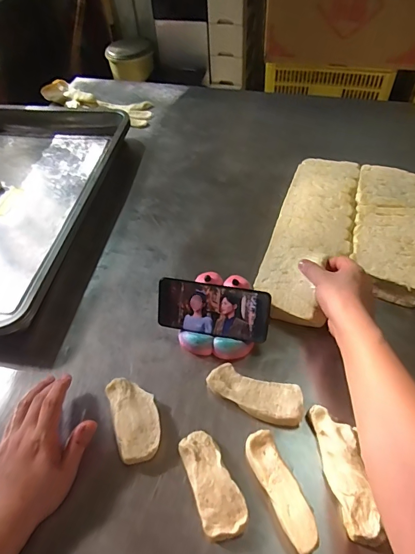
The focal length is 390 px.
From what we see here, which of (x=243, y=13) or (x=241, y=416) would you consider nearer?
(x=241, y=416)

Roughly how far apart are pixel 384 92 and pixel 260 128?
1.317m

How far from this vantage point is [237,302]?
0.537m

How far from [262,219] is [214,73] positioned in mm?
1872

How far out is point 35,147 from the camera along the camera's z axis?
3.296ft

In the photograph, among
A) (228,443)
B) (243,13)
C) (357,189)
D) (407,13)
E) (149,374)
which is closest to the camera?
(228,443)

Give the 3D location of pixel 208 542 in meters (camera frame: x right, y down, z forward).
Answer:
(0.001, 0.288, 0.419)

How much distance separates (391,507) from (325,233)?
41.8 cm

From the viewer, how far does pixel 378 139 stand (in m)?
0.917

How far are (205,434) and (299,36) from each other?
187.4cm

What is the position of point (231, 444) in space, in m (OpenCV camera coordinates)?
(0.031, 0.213, 0.491)

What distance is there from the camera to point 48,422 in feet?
1.467

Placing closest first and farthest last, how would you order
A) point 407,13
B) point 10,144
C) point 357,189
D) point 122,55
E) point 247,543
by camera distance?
point 247,543
point 357,189
point 10,144
point 407,13
point 122,55

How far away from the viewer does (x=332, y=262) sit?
579mm

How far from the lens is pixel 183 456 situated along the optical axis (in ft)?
1.539

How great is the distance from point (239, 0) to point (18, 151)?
5.127 feet

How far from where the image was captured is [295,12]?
66.14 inches

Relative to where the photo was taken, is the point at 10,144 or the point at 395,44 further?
the point at 395,44

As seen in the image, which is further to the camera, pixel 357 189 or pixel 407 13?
pixel 407 13

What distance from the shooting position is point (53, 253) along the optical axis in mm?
641

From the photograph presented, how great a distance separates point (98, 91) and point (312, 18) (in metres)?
1.125

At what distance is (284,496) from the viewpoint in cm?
41.8

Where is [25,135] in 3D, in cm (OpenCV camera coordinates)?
(-47.9, -37.0, 101.3)
